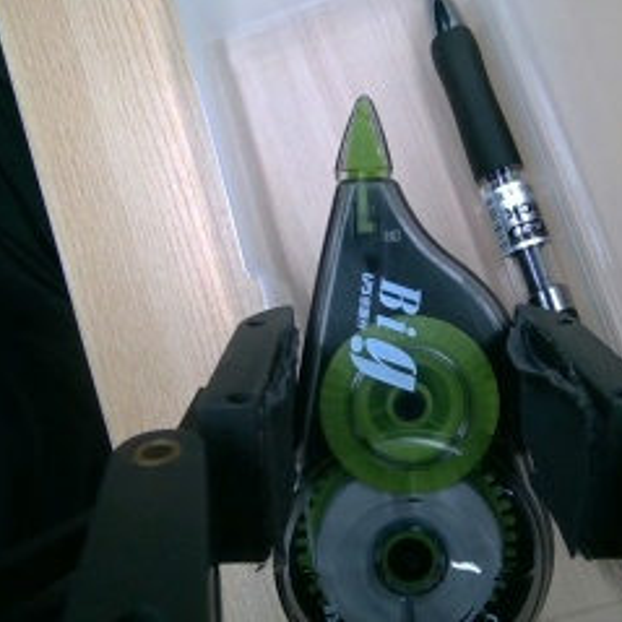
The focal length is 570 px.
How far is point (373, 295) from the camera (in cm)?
9.1
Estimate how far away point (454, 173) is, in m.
0.143
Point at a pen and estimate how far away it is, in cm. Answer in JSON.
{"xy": [508, 196], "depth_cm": 13.1}
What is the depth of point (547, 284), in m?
0.130
